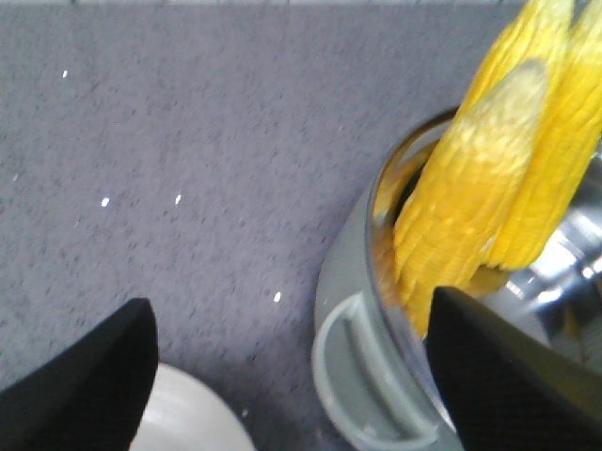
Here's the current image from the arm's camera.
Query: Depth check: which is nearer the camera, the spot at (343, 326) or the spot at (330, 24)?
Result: In the comparison between the spot at (343, 326) and the spot at (330, 24), the closer to the camera is the spot at (343, 326).
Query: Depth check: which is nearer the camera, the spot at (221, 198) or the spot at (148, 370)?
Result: In the comparison between the spot at (221, 198) and the spot at (148, 370), the closer to the camera is the spot at (148, 370).
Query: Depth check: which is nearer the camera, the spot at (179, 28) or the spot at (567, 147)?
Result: In the comparison between the spot at (179, 28) and the spot at (567, 147), the closer to the camera is the spot at (567, 147).
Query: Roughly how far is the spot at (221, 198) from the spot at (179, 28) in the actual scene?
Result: The spot at (221, 198) and the spot at (179, 28) sit about 23.5 cm from each other.
